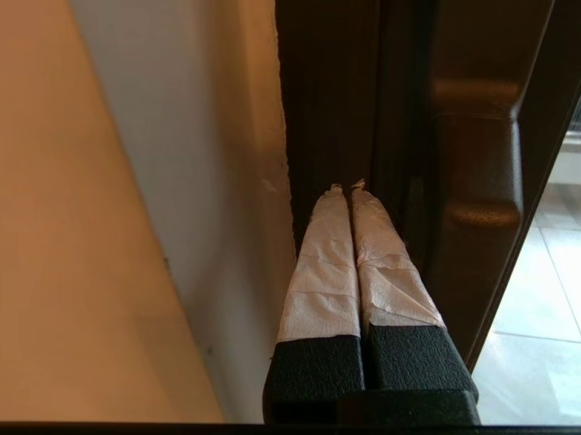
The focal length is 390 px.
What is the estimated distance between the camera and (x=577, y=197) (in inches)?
69.88

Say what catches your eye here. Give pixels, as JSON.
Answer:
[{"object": "raised dark grip", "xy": [479, 174]}]

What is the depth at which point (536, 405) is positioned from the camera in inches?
43.81

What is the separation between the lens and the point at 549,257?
60.62 inches

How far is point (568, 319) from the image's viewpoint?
1.315m

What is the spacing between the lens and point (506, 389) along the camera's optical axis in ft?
3.806

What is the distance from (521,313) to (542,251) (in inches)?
14.24

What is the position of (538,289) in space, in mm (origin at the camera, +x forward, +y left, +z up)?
(1428, -943, -272)

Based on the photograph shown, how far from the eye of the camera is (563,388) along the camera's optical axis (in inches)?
44.79

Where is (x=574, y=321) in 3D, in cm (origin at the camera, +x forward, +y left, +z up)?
(130.8, -99.5, -36.4)

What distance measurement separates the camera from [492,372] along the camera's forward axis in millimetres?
1207

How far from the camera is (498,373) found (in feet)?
3.957
